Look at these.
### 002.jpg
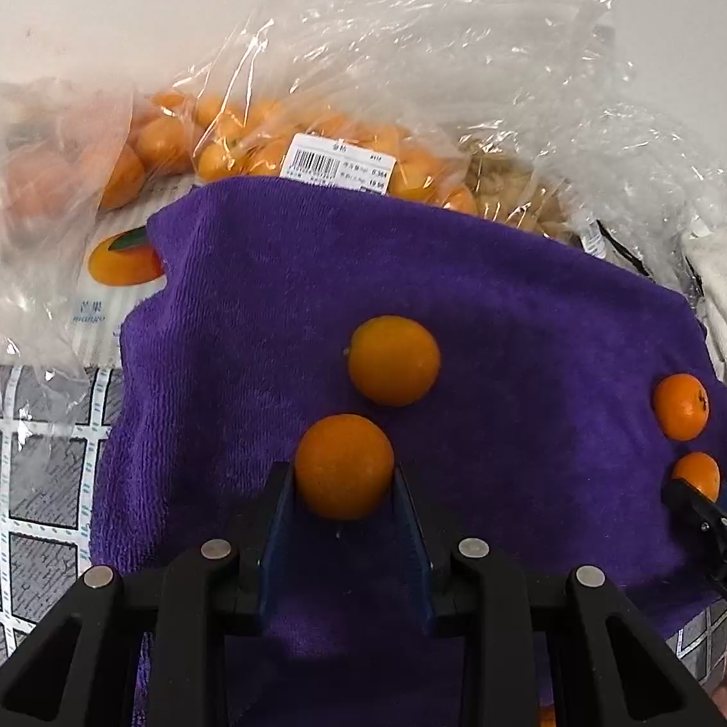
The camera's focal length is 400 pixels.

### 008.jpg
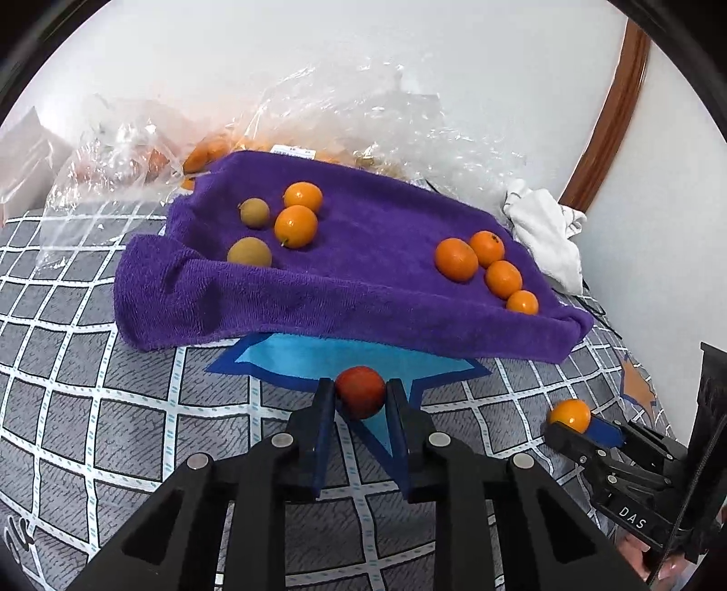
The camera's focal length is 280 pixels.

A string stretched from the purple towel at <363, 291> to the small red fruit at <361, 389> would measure 5.4 centimeters.
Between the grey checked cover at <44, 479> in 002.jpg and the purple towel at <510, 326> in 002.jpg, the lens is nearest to the grey checked cover.
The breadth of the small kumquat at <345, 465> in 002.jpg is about 3.0 centimeters.
